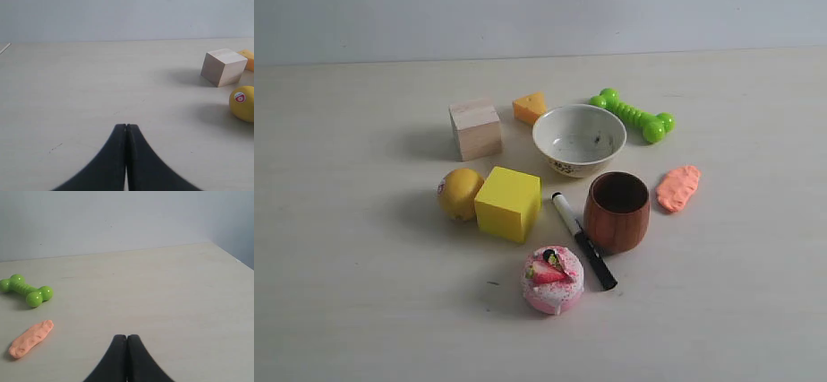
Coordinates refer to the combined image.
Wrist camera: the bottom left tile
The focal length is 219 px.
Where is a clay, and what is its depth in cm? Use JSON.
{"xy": [30, 339], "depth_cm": 36.5}
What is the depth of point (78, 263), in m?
0.63
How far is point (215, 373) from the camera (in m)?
0.31
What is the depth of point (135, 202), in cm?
61.7
